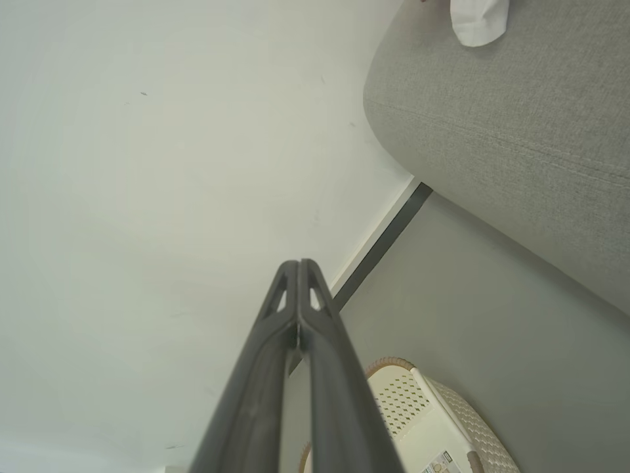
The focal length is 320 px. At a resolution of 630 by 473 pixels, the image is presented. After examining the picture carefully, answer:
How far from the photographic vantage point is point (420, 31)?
1.206 feet

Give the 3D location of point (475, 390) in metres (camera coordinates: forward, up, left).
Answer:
(0.472, -0.234, -0.245)

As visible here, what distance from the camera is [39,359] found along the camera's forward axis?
2.132 ft

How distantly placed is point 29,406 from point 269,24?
37.46 inches

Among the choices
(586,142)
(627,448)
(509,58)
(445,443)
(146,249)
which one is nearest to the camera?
(586,142)

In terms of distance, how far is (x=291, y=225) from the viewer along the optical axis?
667 millimetres

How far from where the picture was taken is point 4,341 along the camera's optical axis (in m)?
0.616

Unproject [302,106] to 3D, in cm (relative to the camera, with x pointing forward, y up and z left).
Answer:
(58.1, 22.6, 2.2)

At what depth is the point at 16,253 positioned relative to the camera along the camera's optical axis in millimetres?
560

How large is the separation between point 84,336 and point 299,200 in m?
0.539

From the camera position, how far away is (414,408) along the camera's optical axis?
0.488 m

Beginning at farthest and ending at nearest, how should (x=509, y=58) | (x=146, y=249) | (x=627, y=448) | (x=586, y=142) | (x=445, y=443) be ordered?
(x=146, y=249) > (x=445, y=443) > (x=627, y=448) > (x=509, y=58) > (x=586, y=142)

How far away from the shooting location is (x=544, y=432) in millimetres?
382

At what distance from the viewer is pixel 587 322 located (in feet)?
1.312

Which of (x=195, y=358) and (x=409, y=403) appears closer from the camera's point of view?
(x=409, y=403)

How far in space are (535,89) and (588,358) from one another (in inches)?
14.05

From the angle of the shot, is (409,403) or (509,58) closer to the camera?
(509,58)

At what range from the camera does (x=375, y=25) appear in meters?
0.557

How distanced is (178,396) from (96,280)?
1.201ft

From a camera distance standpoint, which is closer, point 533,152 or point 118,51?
point 533,152

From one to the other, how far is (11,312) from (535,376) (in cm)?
91.5

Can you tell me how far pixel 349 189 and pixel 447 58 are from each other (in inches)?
14.68

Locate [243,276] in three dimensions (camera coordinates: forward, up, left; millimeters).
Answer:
(688, -85, 154)
